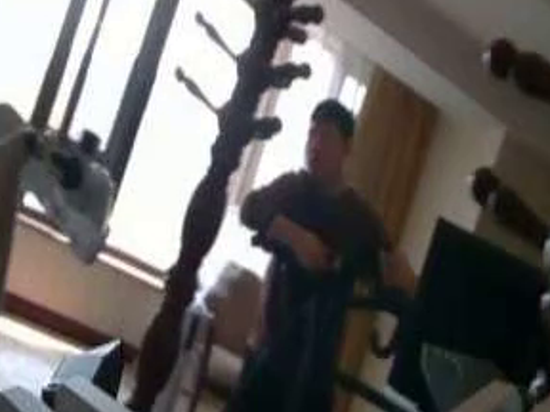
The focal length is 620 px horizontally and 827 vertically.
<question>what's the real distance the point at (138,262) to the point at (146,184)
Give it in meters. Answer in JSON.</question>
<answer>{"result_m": 0.45}</answer>
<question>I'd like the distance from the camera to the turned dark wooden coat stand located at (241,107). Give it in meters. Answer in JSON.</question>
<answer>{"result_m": 1.29}</answer>
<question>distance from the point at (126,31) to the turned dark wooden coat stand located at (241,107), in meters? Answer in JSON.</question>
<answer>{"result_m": 3.52}</answer>
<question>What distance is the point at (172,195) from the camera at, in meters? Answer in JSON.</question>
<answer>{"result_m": 4.75}</answer>
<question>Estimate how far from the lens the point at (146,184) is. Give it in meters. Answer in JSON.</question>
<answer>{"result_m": 4.71}</answer>
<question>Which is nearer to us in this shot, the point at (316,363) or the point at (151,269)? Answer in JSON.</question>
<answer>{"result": "point at (316,363)"}</answer>
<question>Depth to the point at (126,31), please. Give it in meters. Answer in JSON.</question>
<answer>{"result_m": 4.55}</answer>
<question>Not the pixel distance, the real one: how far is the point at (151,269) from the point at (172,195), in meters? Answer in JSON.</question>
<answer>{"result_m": 0.45}</answer>
